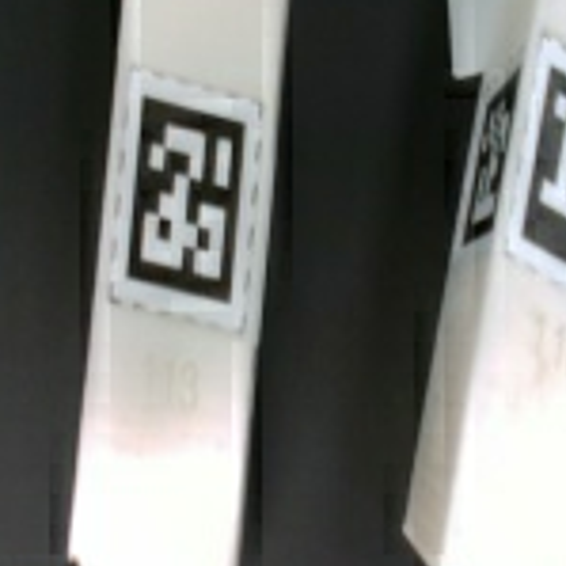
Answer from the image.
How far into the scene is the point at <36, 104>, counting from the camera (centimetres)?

Looks like 14.6 cm.

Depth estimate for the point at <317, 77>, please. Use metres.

The camera is 0.147 m from the point at <317, 77>.

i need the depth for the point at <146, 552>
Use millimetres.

Roughly 110 mm.

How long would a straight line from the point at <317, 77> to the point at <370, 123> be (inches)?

It's about 0.6 in.

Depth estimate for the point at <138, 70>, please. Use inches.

Maybe 4.5 in.

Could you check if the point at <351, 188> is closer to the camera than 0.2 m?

Yes

